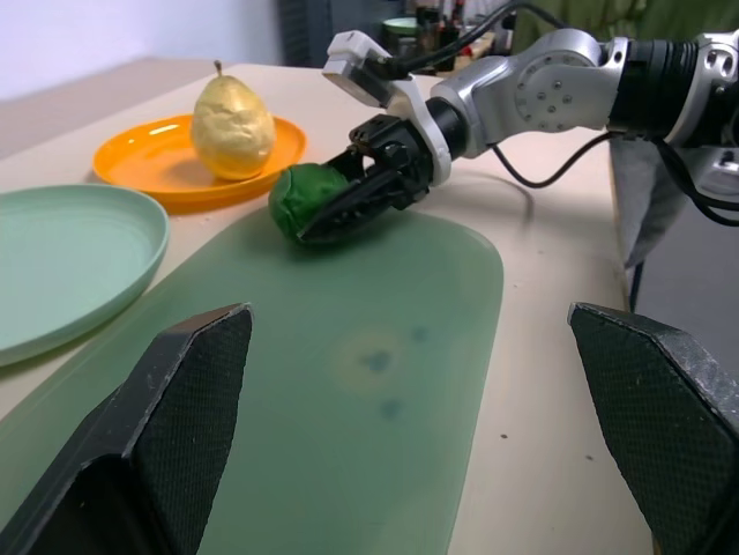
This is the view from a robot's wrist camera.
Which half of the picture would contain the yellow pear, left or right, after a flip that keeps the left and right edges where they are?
Left.

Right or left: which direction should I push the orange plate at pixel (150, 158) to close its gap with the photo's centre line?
Right.

